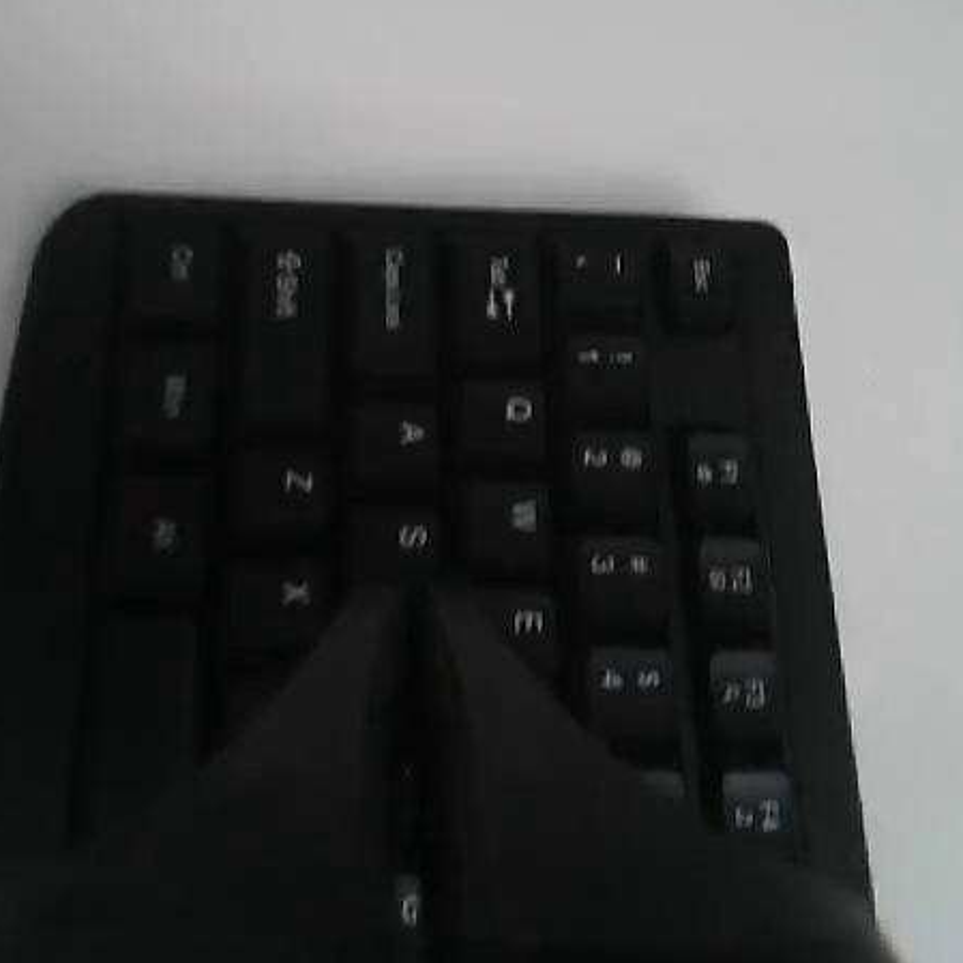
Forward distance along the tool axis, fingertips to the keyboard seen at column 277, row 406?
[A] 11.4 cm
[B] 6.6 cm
B
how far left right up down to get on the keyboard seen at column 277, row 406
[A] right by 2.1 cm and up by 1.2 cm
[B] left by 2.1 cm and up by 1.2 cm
B
